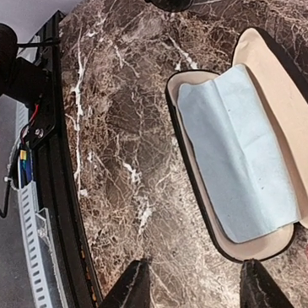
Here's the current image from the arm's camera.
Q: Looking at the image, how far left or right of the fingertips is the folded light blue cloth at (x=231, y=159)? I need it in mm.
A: Right: 27 mm
